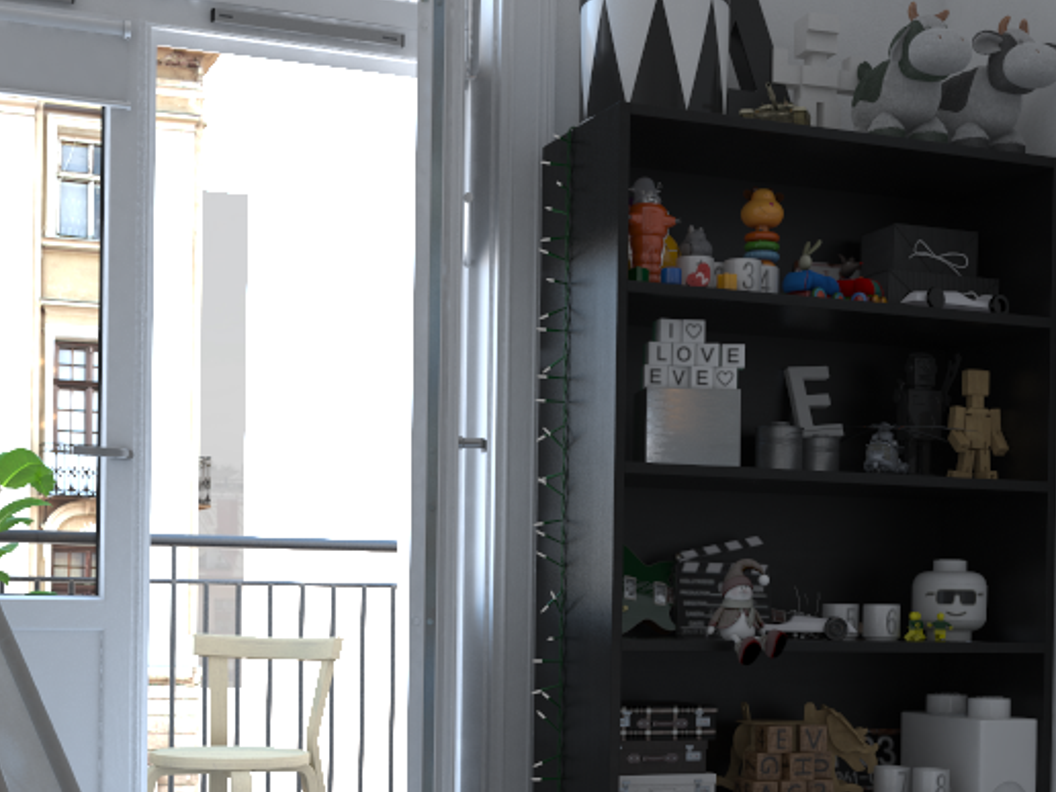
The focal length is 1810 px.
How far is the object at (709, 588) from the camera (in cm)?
343.4
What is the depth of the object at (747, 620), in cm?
315.4
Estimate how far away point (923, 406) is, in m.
3.48
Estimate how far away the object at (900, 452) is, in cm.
342.4
